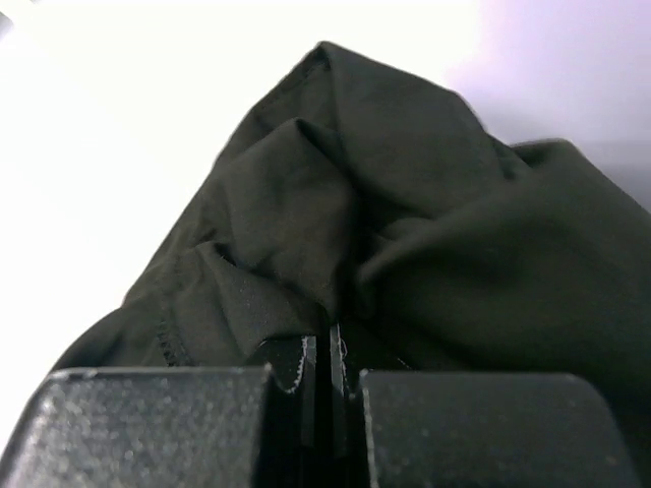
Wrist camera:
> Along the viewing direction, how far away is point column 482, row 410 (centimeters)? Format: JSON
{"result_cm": 3.2}
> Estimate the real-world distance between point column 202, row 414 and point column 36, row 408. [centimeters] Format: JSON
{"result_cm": 1.4}
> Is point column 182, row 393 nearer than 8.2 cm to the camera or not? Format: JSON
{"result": true}
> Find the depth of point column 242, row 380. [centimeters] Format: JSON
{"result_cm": 3.4}
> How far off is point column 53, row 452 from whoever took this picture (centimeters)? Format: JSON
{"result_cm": 3.0}
